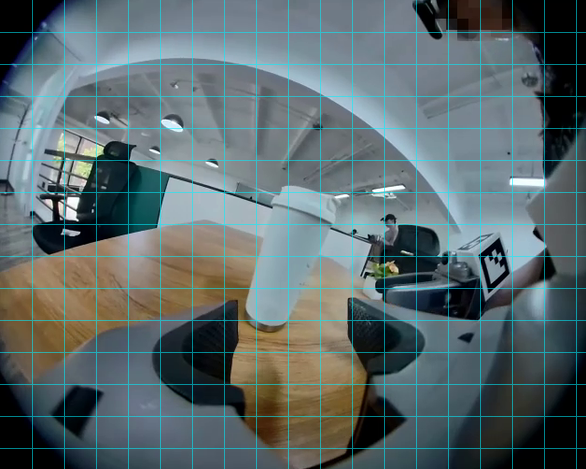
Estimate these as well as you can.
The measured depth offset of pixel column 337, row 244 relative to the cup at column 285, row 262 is 106.7 centimeters.
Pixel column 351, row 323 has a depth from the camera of 7.8 centimeters.
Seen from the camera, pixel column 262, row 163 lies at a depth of 586.0 centimeters.
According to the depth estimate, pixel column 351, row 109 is 114.1 centimeters from the camera.
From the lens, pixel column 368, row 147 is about 306.1 centimeters away.
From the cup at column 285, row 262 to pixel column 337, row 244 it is 114.4 centimeters.
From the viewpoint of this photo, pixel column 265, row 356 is 13.6 centimeters away.
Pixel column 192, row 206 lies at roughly 87.7 centimeters from the camera.
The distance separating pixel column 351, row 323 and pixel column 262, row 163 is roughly 677.3 centimeters.
